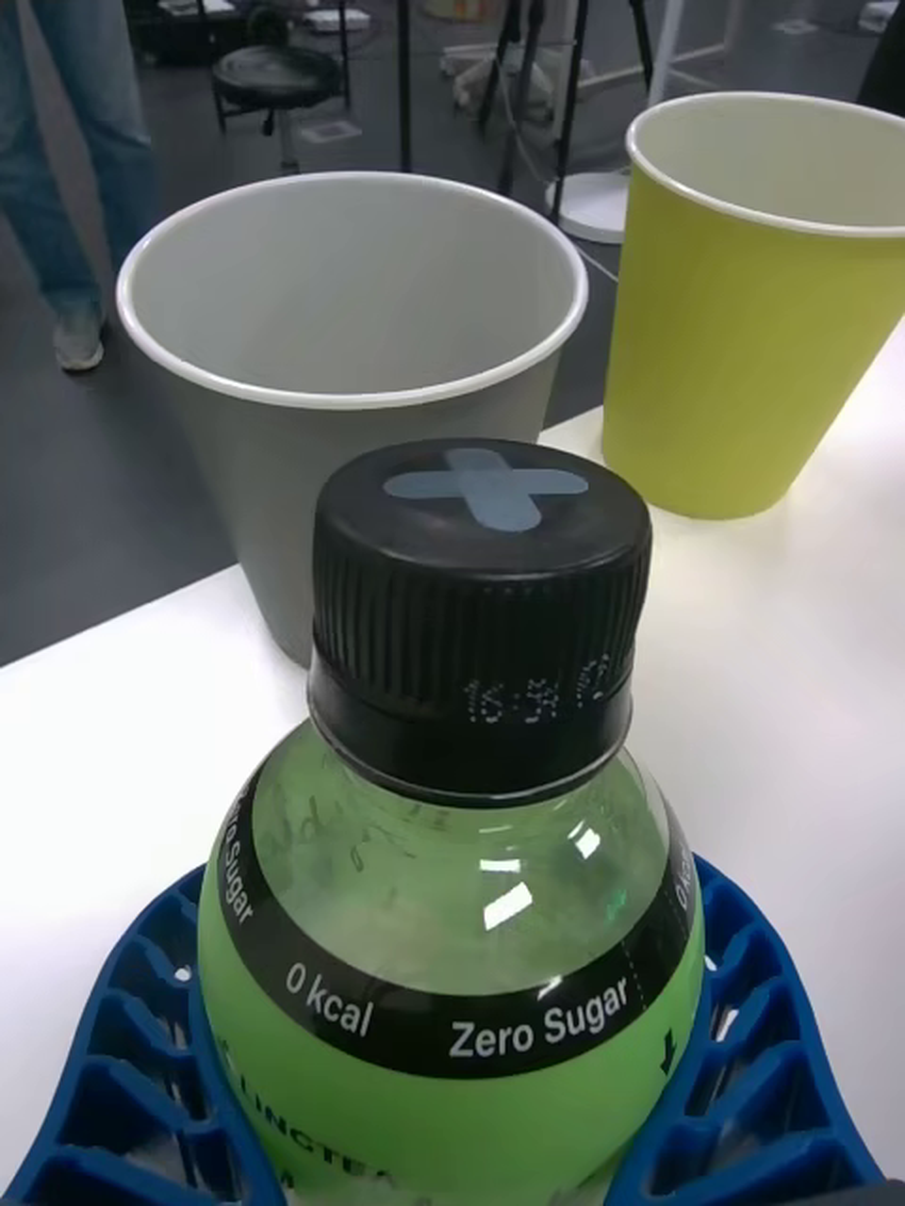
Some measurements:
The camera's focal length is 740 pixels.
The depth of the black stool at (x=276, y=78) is one hundred ninety-six centimetres.
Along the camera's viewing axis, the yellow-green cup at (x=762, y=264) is forty centimetres out.
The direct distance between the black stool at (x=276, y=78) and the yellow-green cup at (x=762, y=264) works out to two hundred eight centimetres.
